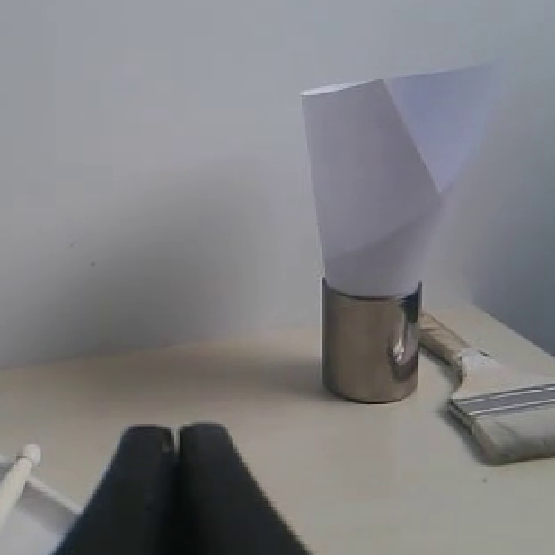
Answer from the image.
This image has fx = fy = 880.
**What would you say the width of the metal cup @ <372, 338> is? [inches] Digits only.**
3

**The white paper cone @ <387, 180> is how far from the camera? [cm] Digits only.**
54

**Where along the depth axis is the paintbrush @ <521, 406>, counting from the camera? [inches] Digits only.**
23

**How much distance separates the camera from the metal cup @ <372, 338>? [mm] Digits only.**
606

